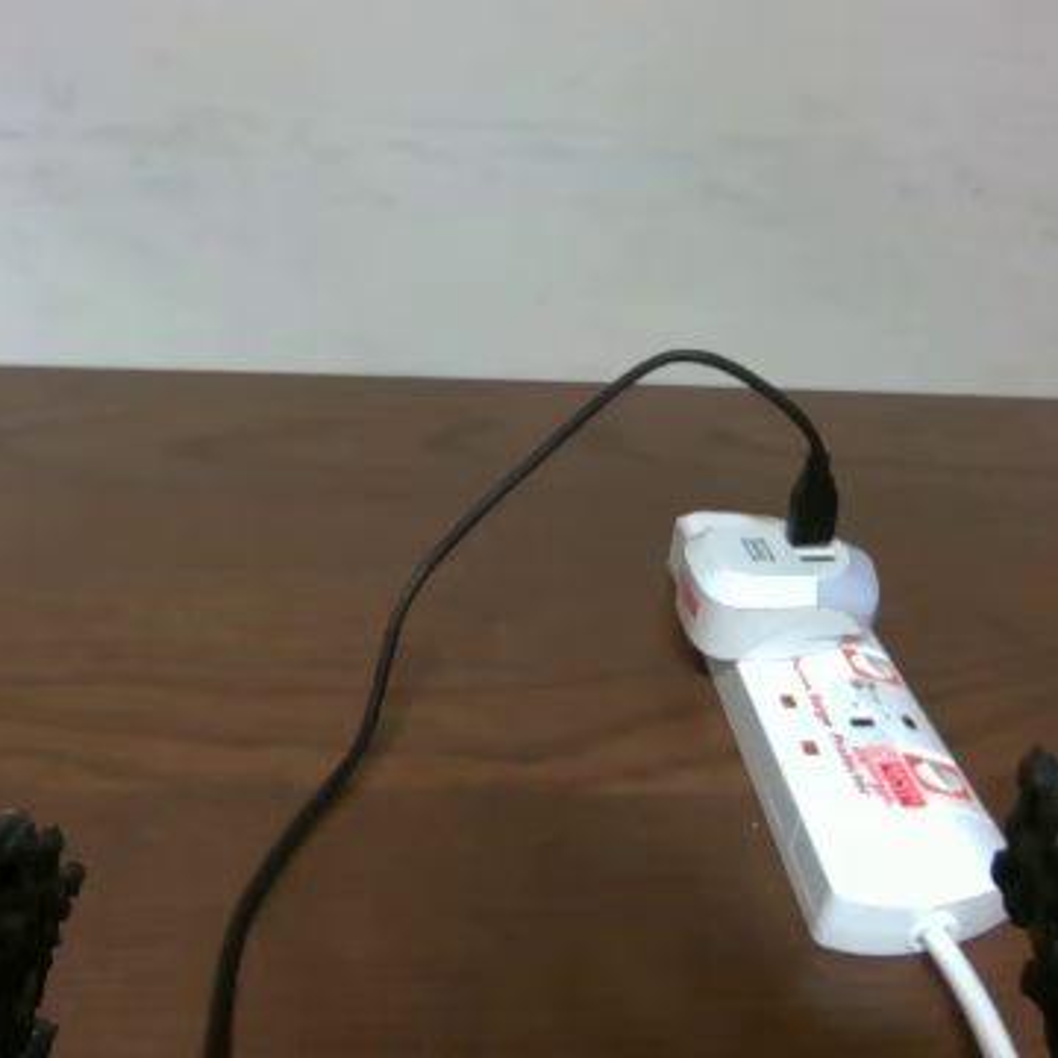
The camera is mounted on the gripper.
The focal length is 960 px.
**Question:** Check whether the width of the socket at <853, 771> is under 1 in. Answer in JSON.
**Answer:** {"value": false}

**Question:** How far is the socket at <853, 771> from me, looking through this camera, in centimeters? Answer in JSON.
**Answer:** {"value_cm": 29.8}

